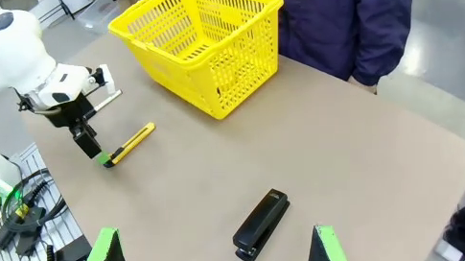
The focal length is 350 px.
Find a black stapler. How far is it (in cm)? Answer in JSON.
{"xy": [257, 227], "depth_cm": 50.0}
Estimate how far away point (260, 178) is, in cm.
60.6
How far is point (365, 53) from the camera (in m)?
0.711
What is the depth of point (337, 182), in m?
0.553
